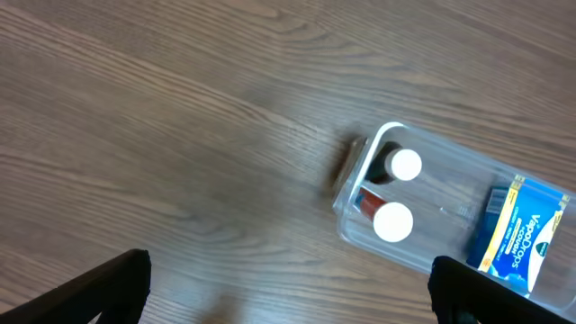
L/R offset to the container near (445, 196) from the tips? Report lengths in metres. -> 0.214 metres to the right
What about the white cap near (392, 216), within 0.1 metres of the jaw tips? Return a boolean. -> False
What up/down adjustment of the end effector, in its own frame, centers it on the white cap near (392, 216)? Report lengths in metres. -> 0.080 metres down
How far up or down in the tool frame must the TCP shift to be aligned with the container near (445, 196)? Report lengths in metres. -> 0.146 metres down
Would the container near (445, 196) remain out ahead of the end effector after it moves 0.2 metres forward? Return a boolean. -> True
